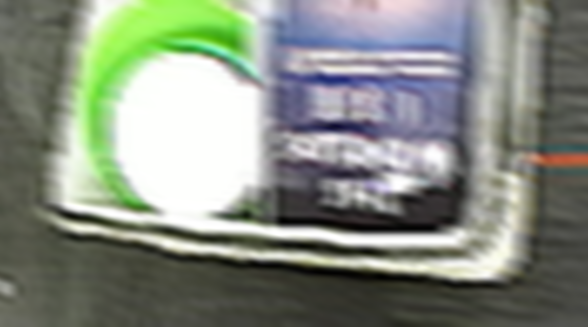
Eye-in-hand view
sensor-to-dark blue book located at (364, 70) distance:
439 mm
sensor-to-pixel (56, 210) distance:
530 mm
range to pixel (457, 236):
373 mm
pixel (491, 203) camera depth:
372 mm
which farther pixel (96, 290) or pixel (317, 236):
pixel (96, 290)
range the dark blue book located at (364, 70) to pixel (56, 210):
300 mm
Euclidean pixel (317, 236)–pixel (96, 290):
395 mm
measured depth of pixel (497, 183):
375 mm
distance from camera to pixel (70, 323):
712 mm
